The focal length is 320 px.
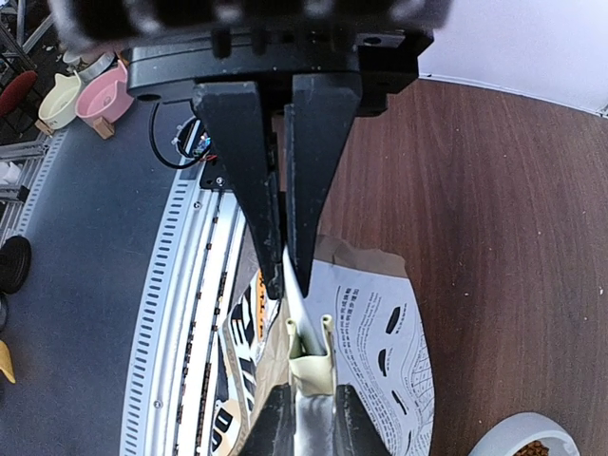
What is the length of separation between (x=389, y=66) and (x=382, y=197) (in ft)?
1.074

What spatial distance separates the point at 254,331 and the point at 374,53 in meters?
0.138

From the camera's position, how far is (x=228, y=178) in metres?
0.095

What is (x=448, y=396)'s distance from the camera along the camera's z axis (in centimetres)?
31.4

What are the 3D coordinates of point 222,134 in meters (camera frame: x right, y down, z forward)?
(-0.024, -0.026, 0.088)

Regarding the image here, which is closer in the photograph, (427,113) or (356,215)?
(356,215)

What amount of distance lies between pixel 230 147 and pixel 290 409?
0.074 m

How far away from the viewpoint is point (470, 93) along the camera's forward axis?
482 mm

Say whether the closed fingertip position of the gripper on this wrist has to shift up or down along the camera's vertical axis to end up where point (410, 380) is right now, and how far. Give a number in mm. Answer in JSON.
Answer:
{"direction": "down", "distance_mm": 44}

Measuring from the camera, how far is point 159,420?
0.325m

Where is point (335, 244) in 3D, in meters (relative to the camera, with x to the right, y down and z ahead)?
(0.013, 0.009, 0.150)

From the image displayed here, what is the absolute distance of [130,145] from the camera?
19.46 inches

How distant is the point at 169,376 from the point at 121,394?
8.4cm

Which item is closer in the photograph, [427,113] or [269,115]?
[269,115]

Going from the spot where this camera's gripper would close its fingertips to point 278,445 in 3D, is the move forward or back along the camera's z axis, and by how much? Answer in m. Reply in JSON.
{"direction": "back", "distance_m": 0.032}

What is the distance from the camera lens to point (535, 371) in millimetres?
308

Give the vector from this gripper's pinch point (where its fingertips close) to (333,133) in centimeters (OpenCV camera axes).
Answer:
(0.6, -8.1, -0.3)

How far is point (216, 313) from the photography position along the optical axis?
0.380m

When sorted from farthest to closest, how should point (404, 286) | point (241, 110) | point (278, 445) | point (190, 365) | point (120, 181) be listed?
1. point (120, 181)
2. point (190, 365)
3. point (404, 286)
4. point (241, 110)
5. point (278, 445)

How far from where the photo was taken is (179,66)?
7.9 centimetres

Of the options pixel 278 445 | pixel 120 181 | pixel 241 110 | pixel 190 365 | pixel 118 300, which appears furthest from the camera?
pixel 120 181

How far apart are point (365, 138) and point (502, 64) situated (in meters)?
0.337

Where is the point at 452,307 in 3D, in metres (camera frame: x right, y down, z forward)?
(0.174, 0.098, 0.354)

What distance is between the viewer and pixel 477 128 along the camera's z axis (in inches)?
17.78

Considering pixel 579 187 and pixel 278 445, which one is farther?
pixel 579 187

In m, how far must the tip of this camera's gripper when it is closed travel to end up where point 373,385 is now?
0.075

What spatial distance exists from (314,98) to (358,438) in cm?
8.7
